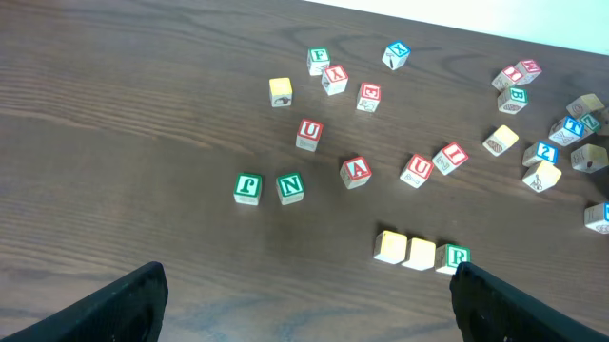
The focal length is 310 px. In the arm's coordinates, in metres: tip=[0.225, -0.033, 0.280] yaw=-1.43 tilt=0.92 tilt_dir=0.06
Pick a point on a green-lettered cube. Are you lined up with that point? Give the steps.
Green-lettered cube: at (248, 186)
Where the gripper would land, going straight down: (275, 312)
Error right in the image ≈ -0.041 m
Error up in the image ≈ 0.141 m
Image right, in the arm's axes = (cos(yaw), sin(yaw)) = (cos(-1.43), sin(-1.43)) = (0.140, -0.990)
Image up, in the arm's axes = (-sin(yaw), cos(yaw)) = (0.990, 0.140)
Move = error right * image right + error up * image up = -0.041 * (0.140, -0.990) + 0.141 * (0.990, 0.140) = (0.134, 0.060) m
Goal = tip + move = (0.225, -0.033) + (0.134, 0.060) = (0.359, 0.027) m
Distance to move = sqrt(0.134^2 + 0.060^2) = 0.147 m
Lined up (within 0.02 m)? 0.147 >= 0.02, so no
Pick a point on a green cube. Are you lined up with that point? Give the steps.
Green cube: at (453, 255)
Where the gripper would land, going straight down: (275, 312)
Error right in the image ≈ 0.210 m
Error up in the image ≈ 0.064 m
Image right, in the arm's axes = (cos(yaw), sin(yaw)) = (cos(-1.43), sin(-1.43)) = (0.140, -0.990)
Image up, in the arm's axes = (-sin(yaw), cos(yaw)) = (0.990, 0.140)
Move = error right * image right + error up * image up = 0.210 * (0.140, -0.990) + 0.064 * (0.990, 0.140) = (0.093, -0.199) m
Goal = tip + move = (0.225, -0.033) + (0.093, -0.199) = (0.318, -0.232) m
Distance to move = sqrt(0.093^2 + (-0.199)^2) = 0.220 m
Lined up (within 0.02 m)? 0.220 >= 0.02, so no
